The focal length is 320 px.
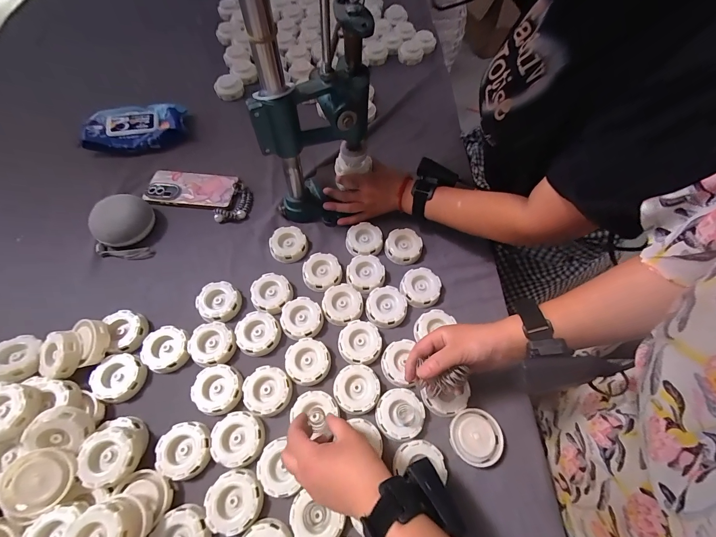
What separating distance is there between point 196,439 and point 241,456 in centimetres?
6.5

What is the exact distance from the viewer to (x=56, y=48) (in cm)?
101.4

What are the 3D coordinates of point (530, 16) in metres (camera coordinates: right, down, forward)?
(0.228, -0.333, 0.427)

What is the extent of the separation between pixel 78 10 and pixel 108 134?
59.1 cm

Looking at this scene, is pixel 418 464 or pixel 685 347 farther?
pixel 418 464

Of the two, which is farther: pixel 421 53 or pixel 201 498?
pixel 421 53

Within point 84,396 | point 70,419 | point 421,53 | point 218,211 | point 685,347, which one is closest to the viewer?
point 685,347

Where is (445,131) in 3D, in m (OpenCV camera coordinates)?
(0.194, -0.303, 0.713)

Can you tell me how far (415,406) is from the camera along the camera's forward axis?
42.8cm

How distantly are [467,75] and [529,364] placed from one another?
2009 millimetres

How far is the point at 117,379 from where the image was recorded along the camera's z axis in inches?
17.63

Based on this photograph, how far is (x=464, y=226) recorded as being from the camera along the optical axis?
1.691 feet

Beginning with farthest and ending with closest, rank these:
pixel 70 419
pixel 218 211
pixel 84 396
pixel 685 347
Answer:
pixel 218 211 > pixel 84 396 > pixel 70 419 > pixel 685 347

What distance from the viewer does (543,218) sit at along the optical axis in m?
0.424

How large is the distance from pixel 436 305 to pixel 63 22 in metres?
1.323

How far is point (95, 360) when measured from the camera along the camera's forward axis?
0.450 meters

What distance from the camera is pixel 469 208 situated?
496 millimetres

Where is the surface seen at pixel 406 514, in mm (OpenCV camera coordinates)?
(40, 204, 268)

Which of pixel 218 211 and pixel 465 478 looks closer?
pixel 465 478

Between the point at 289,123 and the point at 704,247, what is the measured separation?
444 millimetres

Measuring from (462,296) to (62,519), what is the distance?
1.884ft

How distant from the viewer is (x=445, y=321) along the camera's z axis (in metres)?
0.488

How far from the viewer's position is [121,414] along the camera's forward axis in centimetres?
44.5
